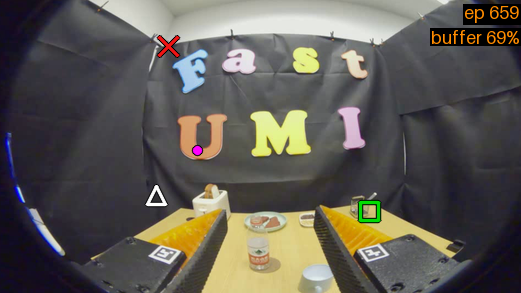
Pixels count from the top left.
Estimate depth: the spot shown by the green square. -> 72.5 centimeters
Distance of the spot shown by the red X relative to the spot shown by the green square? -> 190.3 centimeters
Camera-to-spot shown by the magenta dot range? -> 103.9 centimeters
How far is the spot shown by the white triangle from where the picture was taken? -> 101.5 centimeters
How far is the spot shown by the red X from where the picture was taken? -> 111.0 centimeters
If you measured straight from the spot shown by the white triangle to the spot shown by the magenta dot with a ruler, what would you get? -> 46.7 centimeters
